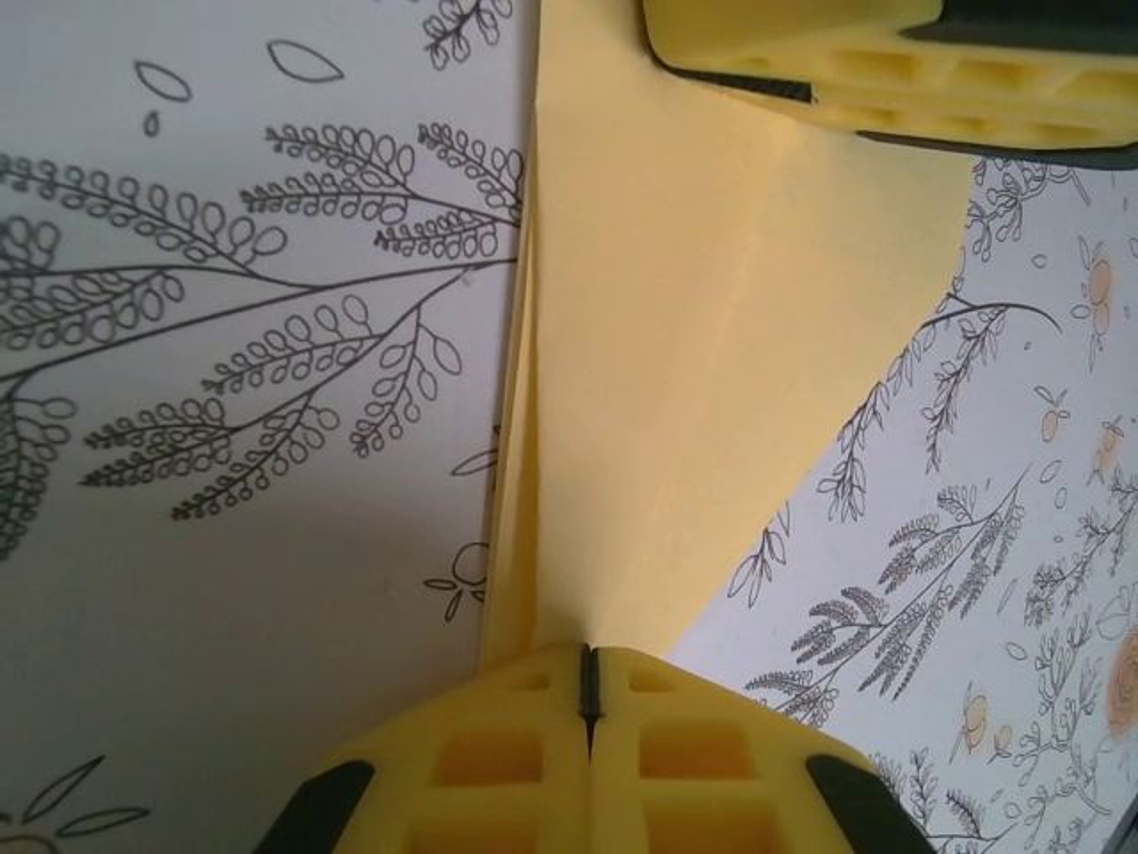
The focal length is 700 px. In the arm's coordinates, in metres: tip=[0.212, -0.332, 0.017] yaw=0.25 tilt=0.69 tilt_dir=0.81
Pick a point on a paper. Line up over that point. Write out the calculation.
Paper: at (712, 356)
Going straight down, the gripper lands at: (574, 672)
Offset right in the image ≈ 0.024 m
Offset up in the image ≈ 0.043 m
Image right, in the arm's axes = (cos(yaw), sin(yaw)) = (cos(0.25), sin(0.25)) = (0.969, 0.247)
Image up, in the arm's axes = (-sin(yaw), cos(yaw)) = (-0.247, 0.969)
Move = offset right · image right + offset up · image up = 0.024 · (0.969, 0.247) + 0.043 · (-0.247, 0.969) = (0.013, 0.048) m
Target = tip + move = (0.212, -0.332) + (0.013, 0.048) = (0.225, -0.284) m
Distance to move = √(0.013² + 0.048²) = 0.050 m
Lined up before the move (within 0.02 m)? 0.050 ≥ 0.02, so no
